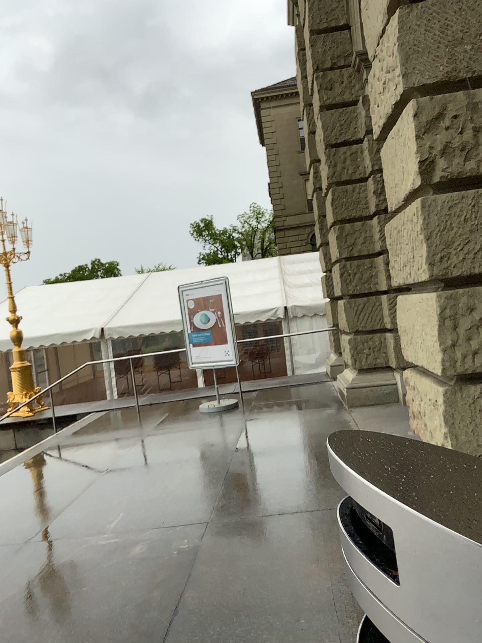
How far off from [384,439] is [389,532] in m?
0.16

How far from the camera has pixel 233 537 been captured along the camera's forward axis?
3516mm

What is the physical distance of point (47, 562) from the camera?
3.55 metres

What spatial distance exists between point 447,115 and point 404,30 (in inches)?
20.6

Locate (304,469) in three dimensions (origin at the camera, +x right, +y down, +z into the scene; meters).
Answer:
(0.53, 1.30, 4.65)

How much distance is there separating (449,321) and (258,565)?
1.74m

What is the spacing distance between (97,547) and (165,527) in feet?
1.57

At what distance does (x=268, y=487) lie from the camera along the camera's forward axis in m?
4.35

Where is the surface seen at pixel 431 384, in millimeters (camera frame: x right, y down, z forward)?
(1019, 347, 2883)

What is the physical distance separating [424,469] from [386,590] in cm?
19

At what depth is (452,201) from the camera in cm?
277

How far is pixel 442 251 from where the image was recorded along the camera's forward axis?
2.83m

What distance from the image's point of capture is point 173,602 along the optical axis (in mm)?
2826

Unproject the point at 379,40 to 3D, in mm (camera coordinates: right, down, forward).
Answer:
(838, -1707, 3283)

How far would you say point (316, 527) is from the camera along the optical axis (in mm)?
3502

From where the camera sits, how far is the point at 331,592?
270cm

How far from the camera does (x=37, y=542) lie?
3971 millimetres
